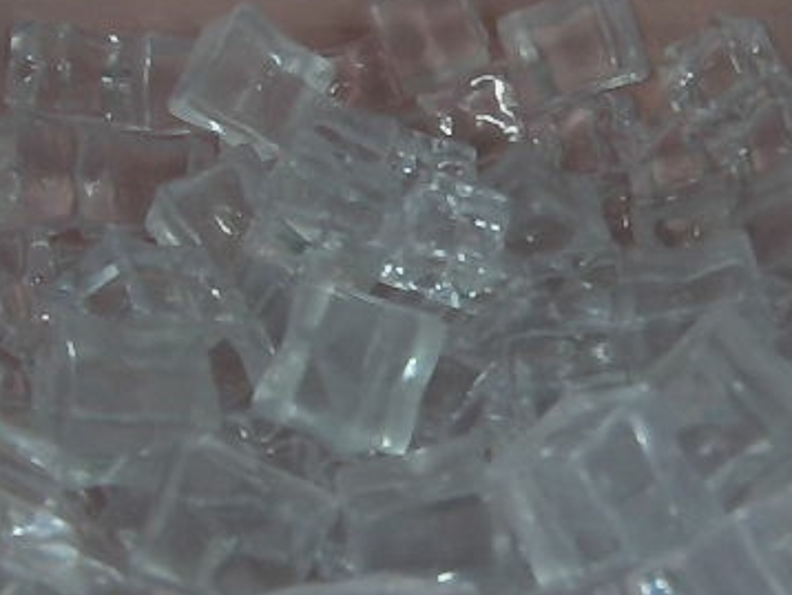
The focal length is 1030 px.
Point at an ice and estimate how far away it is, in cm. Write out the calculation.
Pixel: (248, 82)
Endpoints: (195, 46), (295, 120)
Apparent size = sqrt((295 - 195)**2 + (120 - 46)**2) = 124 px
Physical size ~ 2.5 cm
Distance = focal length * physical size / apparent size = 1030 * 2.5 / 124 = 20.8 cm
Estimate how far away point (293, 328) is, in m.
0.170
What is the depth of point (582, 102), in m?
0.223
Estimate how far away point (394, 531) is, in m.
0.142
